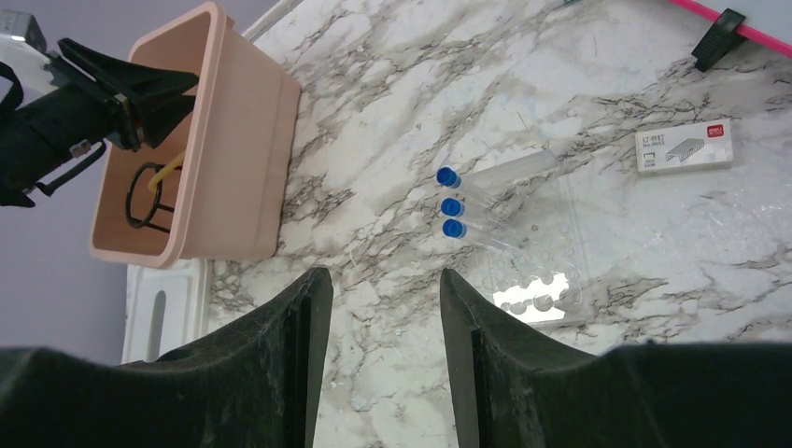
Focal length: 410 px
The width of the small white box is 3.2 centimetres.
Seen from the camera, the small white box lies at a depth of 27.6 centimetres.
